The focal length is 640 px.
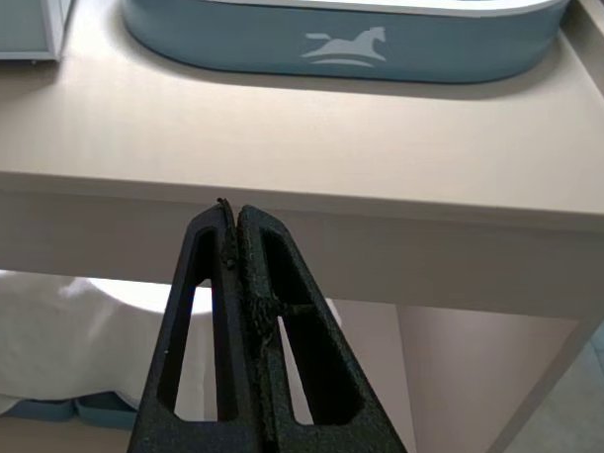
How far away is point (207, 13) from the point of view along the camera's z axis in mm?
441

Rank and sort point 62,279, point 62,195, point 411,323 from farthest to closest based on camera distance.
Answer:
point 411,323 > point 62,279 > point 62,195

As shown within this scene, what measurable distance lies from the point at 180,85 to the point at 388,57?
0.472ft

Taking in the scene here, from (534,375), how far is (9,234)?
421mm

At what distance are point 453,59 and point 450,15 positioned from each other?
33 mm

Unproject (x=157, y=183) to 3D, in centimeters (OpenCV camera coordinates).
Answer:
(-8.5, -2.5, 37.4)

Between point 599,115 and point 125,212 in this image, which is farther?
point 599,115

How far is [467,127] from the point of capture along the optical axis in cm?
45.0

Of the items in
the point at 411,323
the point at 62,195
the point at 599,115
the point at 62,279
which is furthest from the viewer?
the point at 411,323

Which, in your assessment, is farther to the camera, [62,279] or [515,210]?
[62,279]

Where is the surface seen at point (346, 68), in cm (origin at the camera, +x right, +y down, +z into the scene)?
(2.9, -11.0, 47.0)

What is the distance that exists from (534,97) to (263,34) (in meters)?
0.192

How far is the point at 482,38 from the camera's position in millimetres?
464

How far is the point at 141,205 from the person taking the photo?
38.6cm

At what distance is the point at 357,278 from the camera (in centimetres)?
43.9

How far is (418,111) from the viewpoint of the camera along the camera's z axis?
1.503 feet

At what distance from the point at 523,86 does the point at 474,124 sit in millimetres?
67

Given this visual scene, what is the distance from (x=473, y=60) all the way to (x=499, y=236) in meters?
0.132

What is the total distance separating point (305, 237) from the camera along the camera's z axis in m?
0.408

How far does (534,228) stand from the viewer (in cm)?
41.7

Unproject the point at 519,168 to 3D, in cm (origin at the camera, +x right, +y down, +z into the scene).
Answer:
(12.9, -3.4, 42.4)

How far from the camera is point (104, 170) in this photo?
375 mm

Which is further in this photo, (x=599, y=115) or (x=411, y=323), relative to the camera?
(x=411, y=323)
